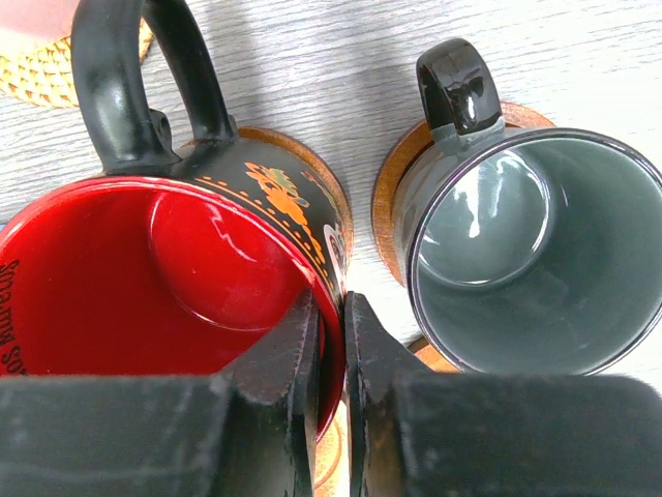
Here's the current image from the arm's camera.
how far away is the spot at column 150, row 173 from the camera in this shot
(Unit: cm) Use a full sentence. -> Looking through the camera, the spot at column 150, row 173 is about 10.7cm away.
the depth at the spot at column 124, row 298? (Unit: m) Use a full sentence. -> Along the camera's viewing axis, the spot at column 124, row 298 is 0.176m out.
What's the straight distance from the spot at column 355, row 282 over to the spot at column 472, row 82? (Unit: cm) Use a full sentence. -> The spot at column 472, row 82 lies at a distance from the spot at column 355, row 282 of about 13.5cm.
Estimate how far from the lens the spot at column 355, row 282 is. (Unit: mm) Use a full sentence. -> The spot at column 355, row 282 has a depth from the camera of 250mm.
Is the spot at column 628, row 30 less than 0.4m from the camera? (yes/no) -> yes
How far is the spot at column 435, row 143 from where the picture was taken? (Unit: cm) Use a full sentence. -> The spot at column 435, row 143 appears at a camera distance of 20.0cm.
